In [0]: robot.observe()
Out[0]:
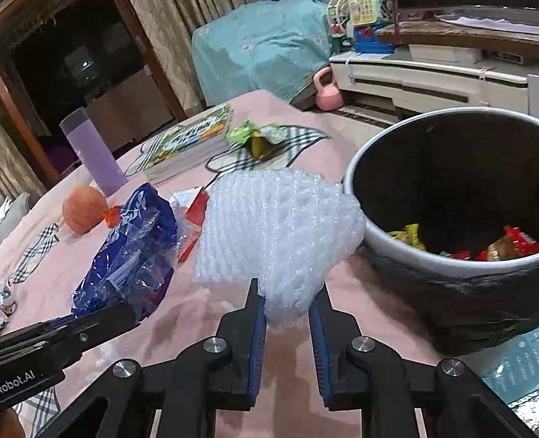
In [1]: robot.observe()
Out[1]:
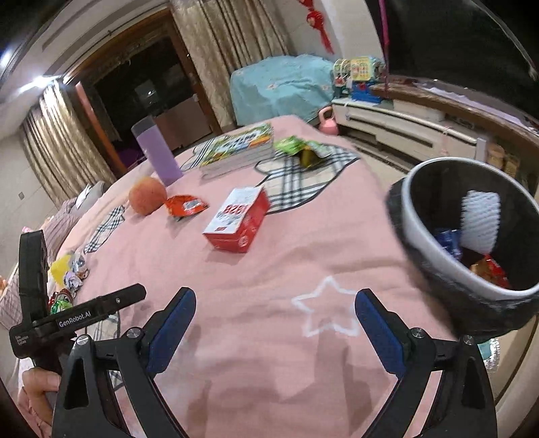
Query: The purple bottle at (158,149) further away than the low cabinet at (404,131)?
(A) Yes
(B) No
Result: B
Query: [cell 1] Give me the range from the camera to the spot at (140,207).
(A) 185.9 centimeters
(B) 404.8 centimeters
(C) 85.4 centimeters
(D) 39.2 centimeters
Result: D
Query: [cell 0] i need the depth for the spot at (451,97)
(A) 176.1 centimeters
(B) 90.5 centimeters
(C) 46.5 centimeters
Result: B
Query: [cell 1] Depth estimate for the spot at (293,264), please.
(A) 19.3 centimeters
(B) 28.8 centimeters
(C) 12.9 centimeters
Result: A
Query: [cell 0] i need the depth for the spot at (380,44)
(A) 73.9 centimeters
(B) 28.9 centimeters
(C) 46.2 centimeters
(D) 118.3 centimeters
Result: D
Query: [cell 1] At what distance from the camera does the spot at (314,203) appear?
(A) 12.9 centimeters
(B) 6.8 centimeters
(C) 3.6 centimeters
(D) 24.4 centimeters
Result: D
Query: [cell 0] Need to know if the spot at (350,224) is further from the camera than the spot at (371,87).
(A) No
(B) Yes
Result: A
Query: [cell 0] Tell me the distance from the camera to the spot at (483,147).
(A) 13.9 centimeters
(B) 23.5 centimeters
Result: B
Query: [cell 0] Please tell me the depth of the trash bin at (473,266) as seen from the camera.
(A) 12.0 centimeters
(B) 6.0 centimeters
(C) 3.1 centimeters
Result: A
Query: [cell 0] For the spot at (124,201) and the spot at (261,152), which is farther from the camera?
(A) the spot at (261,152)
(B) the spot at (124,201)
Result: B
